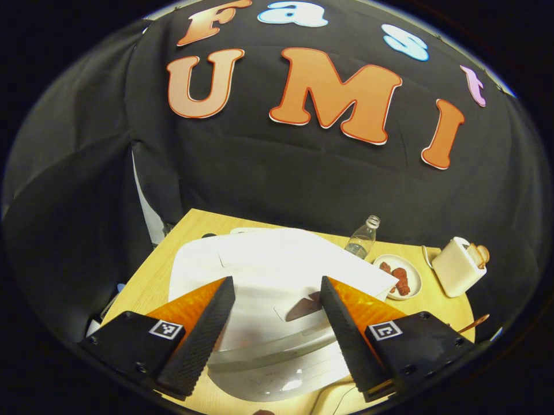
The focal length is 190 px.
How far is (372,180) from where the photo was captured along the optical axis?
0.523m

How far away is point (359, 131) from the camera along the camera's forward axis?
1.437ft

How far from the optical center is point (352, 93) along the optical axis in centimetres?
37.2

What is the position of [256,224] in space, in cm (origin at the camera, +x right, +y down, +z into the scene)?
(-6.8, 6.5, 61.0)

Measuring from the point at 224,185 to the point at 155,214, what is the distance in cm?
47.7

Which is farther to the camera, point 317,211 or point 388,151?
point 317,211

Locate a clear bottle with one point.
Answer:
(363,237)

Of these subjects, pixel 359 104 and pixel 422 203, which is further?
pixel 422 203

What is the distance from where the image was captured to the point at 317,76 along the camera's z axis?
0.359 m

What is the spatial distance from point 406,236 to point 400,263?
213mm

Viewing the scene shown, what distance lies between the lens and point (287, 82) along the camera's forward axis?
0.383m

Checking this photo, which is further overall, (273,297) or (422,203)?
(422,203)

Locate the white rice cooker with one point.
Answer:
(275, 271)

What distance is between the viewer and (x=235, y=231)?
561 mm

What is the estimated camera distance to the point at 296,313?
0.418 ft

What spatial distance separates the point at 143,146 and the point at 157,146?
2.78 inches

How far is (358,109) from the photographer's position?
0.399 metres

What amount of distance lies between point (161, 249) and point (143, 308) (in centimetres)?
21.1

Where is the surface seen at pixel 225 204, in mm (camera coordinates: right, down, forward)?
(-196, -14, 687)
